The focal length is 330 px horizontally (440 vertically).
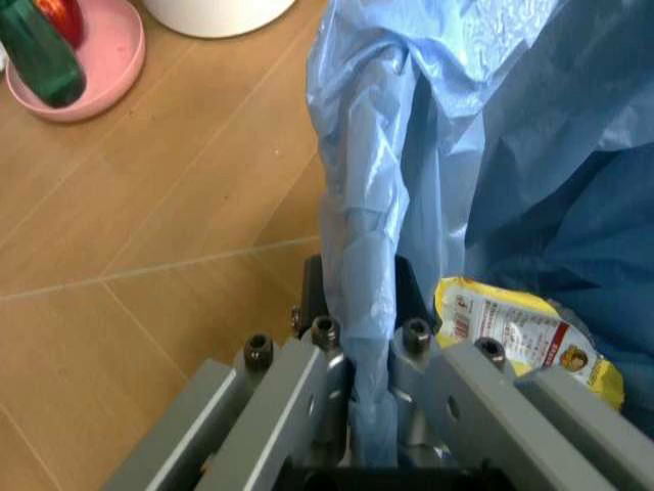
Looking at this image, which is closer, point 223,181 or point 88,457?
point 88,457

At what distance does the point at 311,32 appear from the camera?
23.41 inches

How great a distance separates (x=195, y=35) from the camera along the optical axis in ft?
1.890

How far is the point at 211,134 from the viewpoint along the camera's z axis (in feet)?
1.693

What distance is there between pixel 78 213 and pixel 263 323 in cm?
29.9

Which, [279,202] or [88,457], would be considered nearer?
[88,457]

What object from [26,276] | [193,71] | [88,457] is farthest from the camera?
[193,71]

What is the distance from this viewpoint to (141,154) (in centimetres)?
50.3

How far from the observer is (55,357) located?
0.402 meters

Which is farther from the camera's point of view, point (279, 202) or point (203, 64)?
point (203, 64)

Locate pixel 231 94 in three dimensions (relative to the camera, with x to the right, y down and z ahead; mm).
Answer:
(-151, -191, 544)

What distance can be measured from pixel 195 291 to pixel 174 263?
45 millimetres

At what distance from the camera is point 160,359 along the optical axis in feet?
1.322

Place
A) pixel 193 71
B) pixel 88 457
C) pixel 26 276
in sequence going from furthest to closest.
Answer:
pixel 193 71, pixel 26 276, pixel 88 457

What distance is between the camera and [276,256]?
450mm

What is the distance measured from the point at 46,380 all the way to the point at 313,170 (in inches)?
15.42

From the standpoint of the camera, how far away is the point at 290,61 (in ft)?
1.870

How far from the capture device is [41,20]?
46.8cm

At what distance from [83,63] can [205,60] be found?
201mm

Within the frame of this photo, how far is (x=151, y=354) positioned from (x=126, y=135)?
273mm

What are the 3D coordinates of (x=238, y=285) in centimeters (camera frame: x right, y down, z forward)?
(-11.1, 3.6, 43.5)

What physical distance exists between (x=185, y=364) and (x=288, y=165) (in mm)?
251

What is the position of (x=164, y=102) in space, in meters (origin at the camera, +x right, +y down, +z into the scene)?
(-0.260, -0.179, 0.537)
